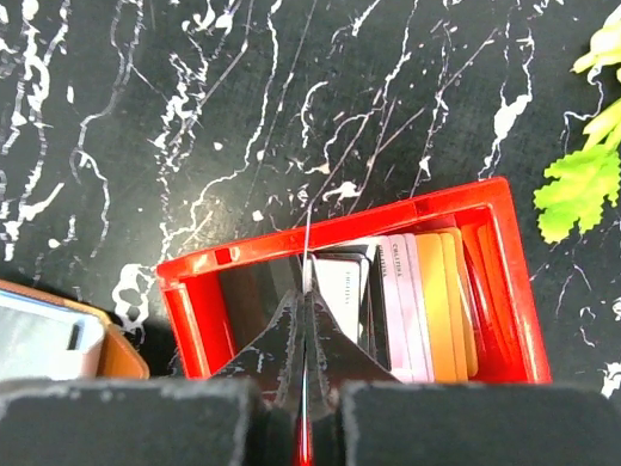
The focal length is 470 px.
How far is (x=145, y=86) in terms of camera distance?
289 millimetres

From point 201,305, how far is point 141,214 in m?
0.079

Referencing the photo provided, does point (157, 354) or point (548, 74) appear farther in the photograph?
point (157, 354)

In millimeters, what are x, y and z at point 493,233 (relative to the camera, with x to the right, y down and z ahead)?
(77, 0, 197)

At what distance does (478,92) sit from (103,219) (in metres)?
0.239

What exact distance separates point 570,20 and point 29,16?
0.325m

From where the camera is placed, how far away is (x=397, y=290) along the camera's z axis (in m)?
0.257

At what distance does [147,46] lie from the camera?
288 millimetres

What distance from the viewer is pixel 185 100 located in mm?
287

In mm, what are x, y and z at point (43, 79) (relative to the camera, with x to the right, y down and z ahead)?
(-170, -98, 298)

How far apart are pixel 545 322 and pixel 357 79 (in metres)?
0.177

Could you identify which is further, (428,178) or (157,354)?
(157,354)

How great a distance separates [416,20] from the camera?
26.8cm

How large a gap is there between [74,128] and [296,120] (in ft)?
0.467

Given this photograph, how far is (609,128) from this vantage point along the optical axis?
0.243 m

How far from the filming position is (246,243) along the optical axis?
0.205 metres

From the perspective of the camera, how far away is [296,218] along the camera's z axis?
28.1cm

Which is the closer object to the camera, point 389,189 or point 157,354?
point 389,189

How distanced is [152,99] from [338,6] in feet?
0.410

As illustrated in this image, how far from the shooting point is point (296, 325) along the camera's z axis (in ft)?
0.366

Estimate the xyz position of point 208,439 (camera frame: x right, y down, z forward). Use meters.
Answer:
(-0.007, 0.014, 0.032)
